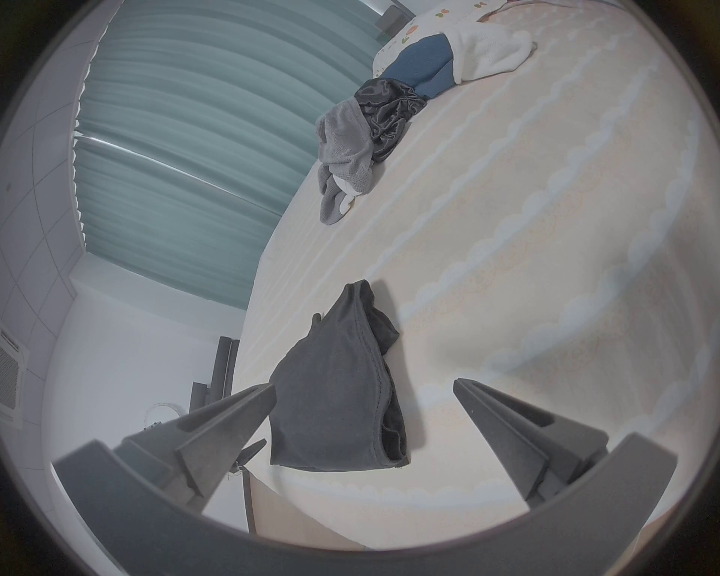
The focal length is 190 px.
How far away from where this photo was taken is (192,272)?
74.00 inches

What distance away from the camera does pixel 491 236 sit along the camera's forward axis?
131 millimetres

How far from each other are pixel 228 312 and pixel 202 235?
1.215 meters

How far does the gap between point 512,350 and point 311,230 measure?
0.521 meters

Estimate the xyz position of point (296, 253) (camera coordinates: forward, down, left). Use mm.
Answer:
(570, -107, 193)

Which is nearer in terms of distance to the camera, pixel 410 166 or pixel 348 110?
pixel 410 166

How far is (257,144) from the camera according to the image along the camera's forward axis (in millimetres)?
1125

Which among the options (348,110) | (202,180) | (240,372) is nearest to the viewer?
(348,110)

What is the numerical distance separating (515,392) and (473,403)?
0.157 ft

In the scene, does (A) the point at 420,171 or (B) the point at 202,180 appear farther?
(B) the point at 202,180

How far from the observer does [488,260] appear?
0.129 meters

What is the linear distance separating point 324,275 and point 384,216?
0.499ft

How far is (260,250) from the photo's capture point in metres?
1.859

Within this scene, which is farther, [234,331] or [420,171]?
[234,331]

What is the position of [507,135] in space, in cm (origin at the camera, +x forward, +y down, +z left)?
(13.1, -15.1, -14.6)

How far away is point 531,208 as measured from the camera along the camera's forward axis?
10.7 centimetres

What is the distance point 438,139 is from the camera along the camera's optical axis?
212 mm

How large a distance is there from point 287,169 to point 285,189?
6.56 inches

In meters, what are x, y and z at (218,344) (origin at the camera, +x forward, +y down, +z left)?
(2.271, 0.766, 1.954)

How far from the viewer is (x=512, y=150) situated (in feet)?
0.411

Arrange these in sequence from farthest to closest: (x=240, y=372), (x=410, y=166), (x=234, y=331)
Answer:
(x=234, y=331) > (x=240, y=372) > (x=410, y=166)

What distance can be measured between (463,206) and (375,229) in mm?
126

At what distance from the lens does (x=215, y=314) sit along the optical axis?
223.2cm
